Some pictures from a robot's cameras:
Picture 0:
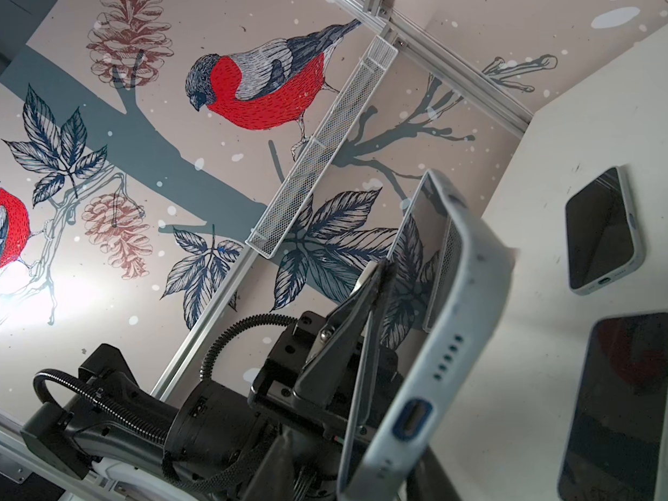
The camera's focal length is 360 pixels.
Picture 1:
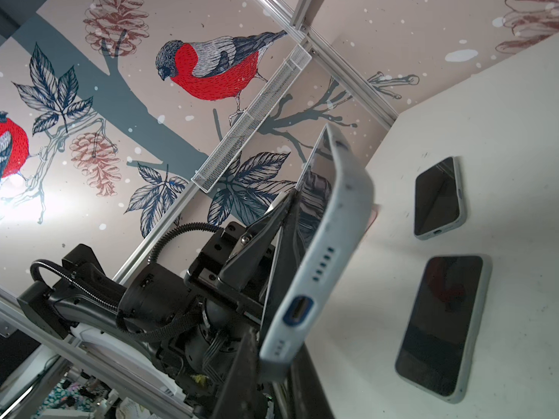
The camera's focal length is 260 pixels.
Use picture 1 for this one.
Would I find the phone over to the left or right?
right
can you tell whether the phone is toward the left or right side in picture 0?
right
